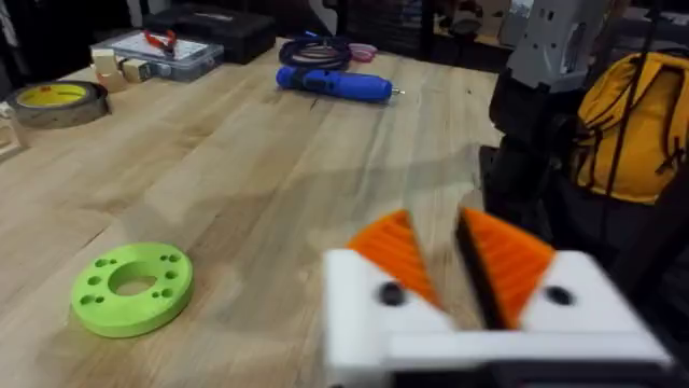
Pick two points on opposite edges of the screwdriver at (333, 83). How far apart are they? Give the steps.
Actual span: about 24.0 cm
Edge pixels: (276, 77), (402, 92)
Span in the image = sqrt((402 - 276)^2 + (92 - 77)^2) = 127 px
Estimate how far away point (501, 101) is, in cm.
42.9
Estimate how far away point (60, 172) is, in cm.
45.2
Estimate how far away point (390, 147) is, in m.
0.575
